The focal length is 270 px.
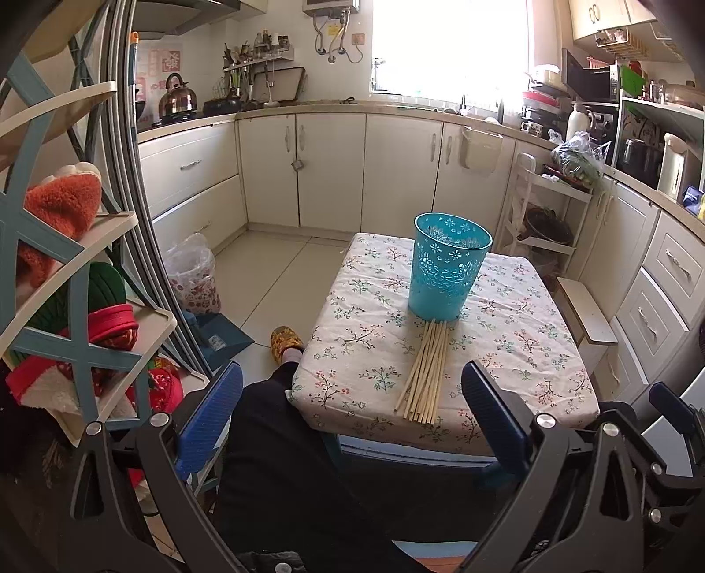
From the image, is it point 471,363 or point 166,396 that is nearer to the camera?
point 471,363

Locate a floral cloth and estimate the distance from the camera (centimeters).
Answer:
[520, 335], 42.7 centimeters

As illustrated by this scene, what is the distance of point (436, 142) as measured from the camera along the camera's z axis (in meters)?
1.11

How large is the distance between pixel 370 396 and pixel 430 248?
0.23 metres

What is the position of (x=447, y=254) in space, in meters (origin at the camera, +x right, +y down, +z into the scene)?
(0.139, -0.045, 0.370)

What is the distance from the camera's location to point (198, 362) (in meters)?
0.66

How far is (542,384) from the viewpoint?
1.090ft

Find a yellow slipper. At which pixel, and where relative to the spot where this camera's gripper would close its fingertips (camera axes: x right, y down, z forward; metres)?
(285, 340), offset (-0.218, 0.147, 0.749)

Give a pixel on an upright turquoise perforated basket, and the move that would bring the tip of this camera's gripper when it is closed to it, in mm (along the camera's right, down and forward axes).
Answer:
[448,266], offset (144, -65, 249)

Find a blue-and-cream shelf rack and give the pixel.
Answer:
(66,282)

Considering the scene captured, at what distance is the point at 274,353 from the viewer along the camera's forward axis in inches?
35.52

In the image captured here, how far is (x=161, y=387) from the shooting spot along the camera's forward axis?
0.35 meters

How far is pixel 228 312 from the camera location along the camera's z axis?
1.08 meters

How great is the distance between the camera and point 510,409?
7.2cm

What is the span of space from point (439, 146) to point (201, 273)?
1180 millimetres

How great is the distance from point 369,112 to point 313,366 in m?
1.21

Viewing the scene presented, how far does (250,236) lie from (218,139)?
666mm

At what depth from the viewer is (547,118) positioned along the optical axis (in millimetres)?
1031

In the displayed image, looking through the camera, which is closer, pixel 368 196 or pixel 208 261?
pixel 208 261

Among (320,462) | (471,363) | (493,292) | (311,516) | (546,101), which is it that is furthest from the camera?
(546,101)

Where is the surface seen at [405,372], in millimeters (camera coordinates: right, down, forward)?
(78, 123, 369)
